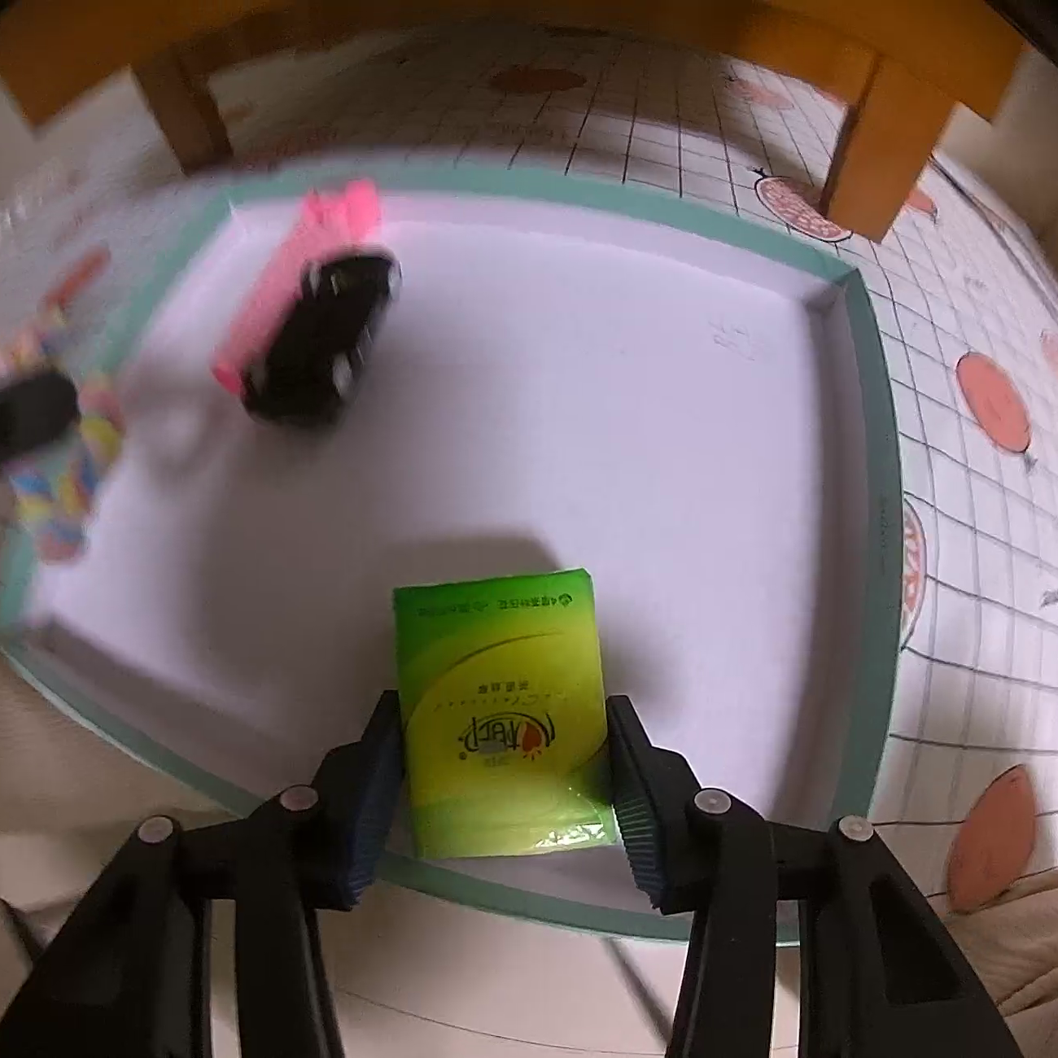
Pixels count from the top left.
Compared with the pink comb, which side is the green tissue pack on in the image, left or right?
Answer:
right
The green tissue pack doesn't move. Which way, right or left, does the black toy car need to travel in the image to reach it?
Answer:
right
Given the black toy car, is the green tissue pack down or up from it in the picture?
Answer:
down
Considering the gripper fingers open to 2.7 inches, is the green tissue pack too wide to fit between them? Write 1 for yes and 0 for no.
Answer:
0
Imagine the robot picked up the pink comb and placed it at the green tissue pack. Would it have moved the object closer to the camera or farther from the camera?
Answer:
closer
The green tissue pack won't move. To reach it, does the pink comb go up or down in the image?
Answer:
down
